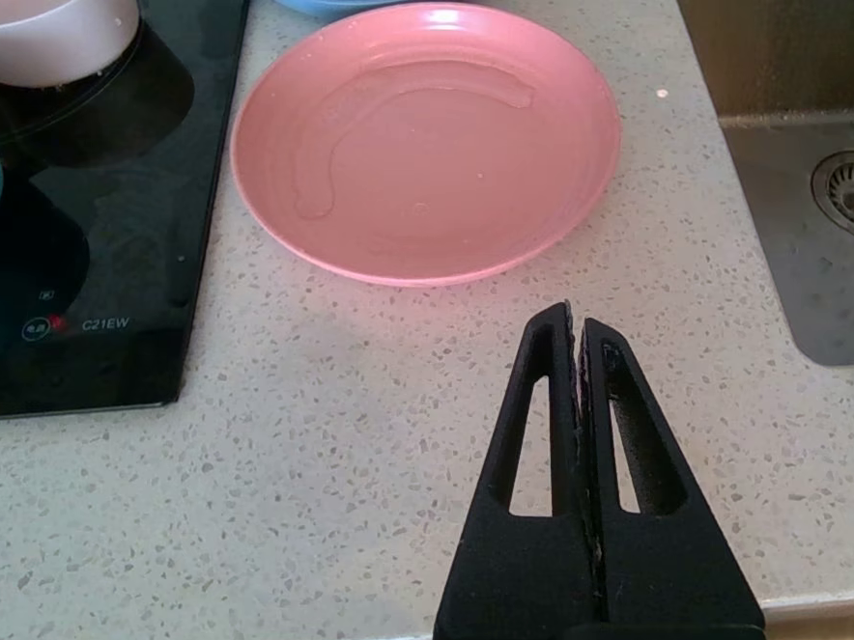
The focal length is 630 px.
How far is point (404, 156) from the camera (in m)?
0.359
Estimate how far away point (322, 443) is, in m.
0.280
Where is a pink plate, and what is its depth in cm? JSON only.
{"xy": [424, 140], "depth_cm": 36.6}
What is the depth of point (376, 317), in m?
0.309
